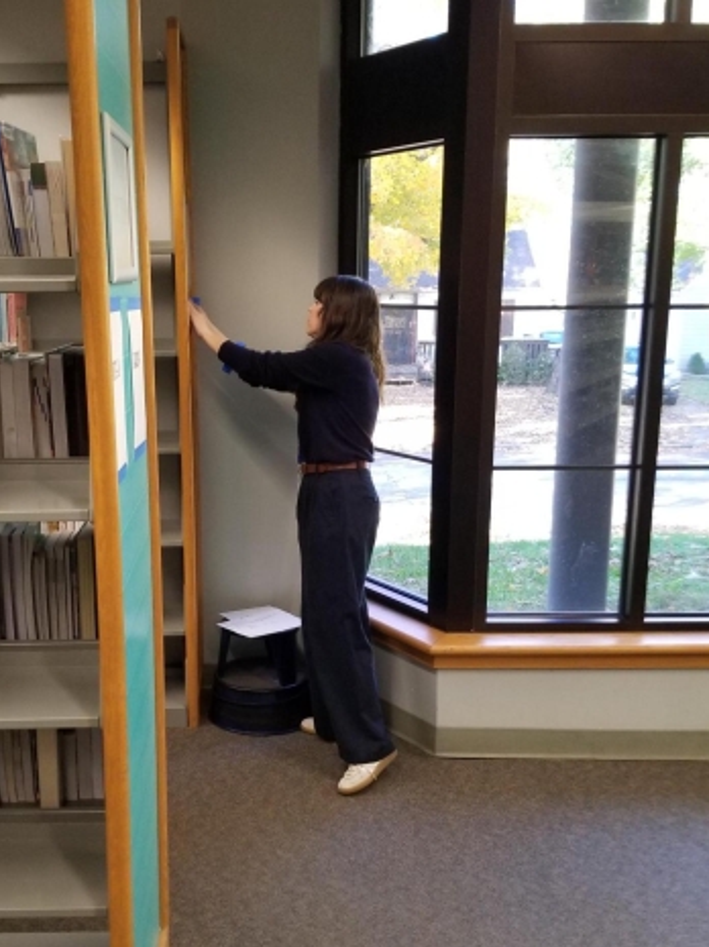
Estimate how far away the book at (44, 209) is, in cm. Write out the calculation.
Edge pixels: (36, 162), (47, 257)
Physical size ≈ 18.9 cm
Apparent size = √((47 - 36)² + (257 - 162)²) = 96 px
Focal length ≈ 920 px
Depth = focal length · physical size / apparent size = 920 · 18.9 / 96 = 181.1 cm
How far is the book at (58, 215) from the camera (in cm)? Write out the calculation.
Edge pixels: (55, 161), (65, 257)
Physical size ≈ 19.2 cm
Apparent size = √((65 - 55)² + (257 - 161)²) = 97 px
Depth = focal length · physical size / apparent size = 920 · 19.2 / 97 = 182.1 cm
